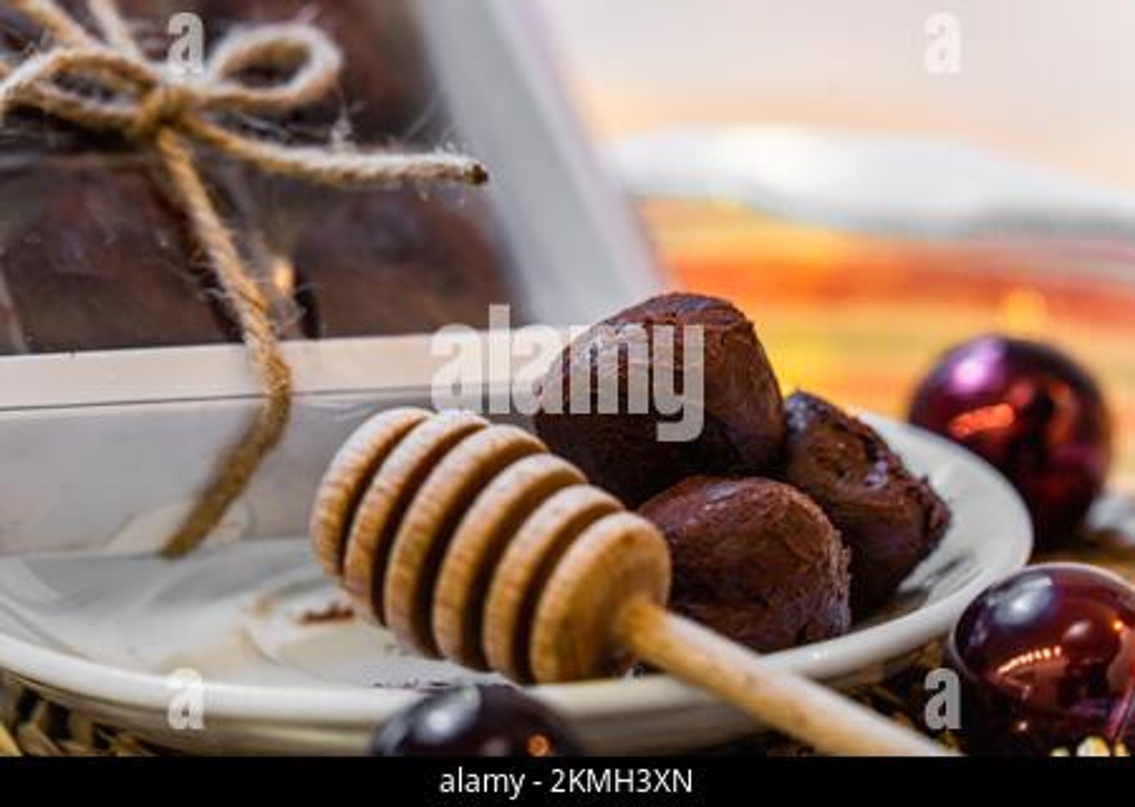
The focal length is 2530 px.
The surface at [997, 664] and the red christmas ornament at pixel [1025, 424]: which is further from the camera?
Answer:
red christmas ornament at pixel [1025, 424]
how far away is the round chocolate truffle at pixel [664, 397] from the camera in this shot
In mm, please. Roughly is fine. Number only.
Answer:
319
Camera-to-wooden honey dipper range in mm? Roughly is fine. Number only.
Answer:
289
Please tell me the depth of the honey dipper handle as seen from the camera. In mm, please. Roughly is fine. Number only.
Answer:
282
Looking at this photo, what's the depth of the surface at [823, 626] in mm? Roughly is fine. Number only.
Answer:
316
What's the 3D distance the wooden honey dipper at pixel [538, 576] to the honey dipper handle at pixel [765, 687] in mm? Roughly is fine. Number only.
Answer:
29
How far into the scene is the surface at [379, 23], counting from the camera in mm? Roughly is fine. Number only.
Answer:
462
